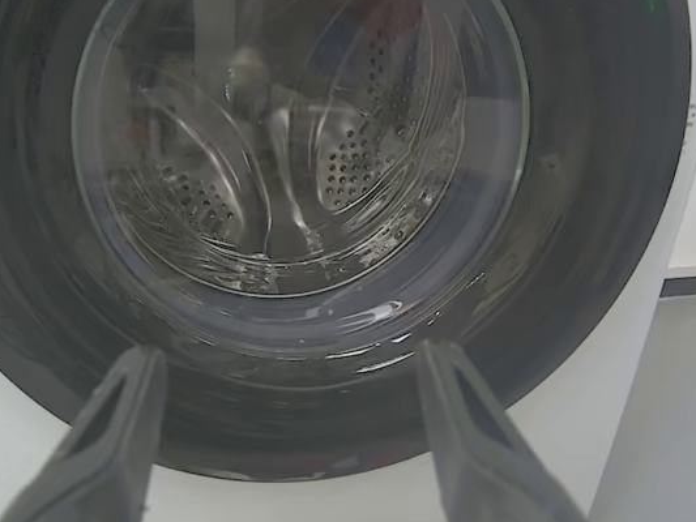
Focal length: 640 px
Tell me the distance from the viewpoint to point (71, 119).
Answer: Approximately 41 centimetres.
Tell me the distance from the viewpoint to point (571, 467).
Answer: Approximately 61 centimetres.
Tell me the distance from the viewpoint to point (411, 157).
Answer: Approximately 49 centimetres.
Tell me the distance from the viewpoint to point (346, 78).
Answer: Approximately 45 centimetres.
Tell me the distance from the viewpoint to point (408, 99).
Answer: Approximately 47 centimetres.
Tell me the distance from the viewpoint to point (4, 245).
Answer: Approximately 39 centimetres.
